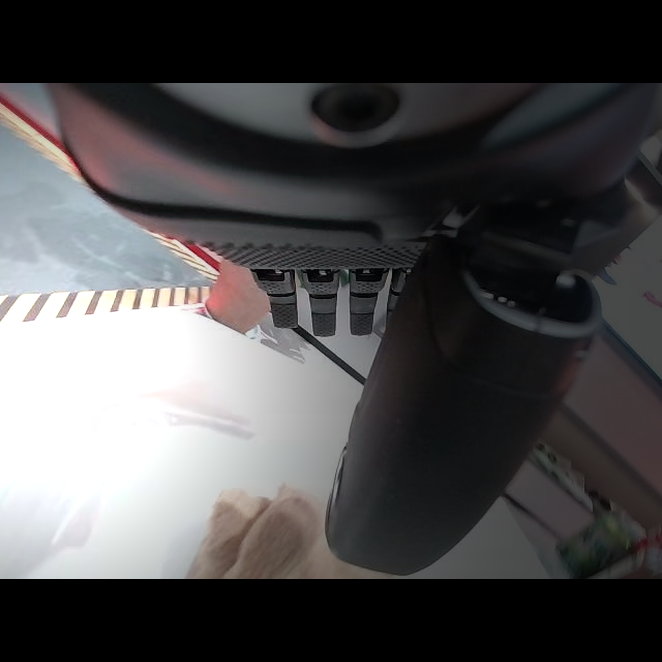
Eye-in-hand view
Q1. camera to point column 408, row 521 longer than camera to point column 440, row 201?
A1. Yep

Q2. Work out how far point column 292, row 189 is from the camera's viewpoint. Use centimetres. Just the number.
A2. 5.0

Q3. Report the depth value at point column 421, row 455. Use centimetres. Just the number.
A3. 7.0

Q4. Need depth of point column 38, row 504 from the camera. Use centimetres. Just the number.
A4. 16.9

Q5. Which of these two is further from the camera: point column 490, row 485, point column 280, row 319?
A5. point column 280, row 319

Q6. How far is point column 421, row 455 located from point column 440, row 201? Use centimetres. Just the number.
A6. 5.1

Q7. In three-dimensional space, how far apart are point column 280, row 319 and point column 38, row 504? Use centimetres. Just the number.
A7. 16.6

